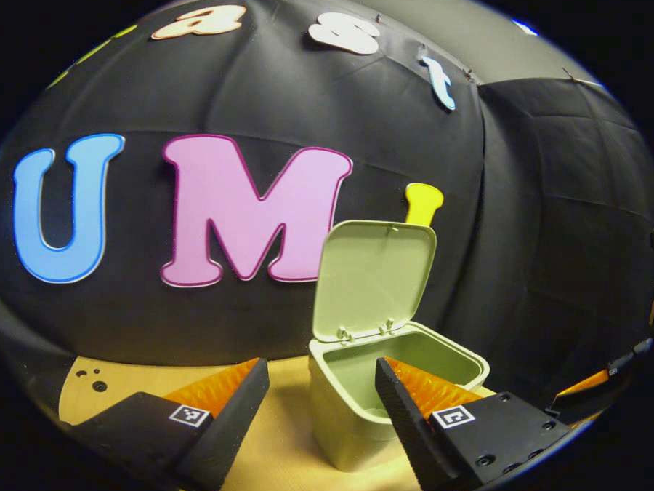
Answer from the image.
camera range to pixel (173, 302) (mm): 358
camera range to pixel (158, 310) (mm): 344
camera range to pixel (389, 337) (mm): 339
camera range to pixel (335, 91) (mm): 406
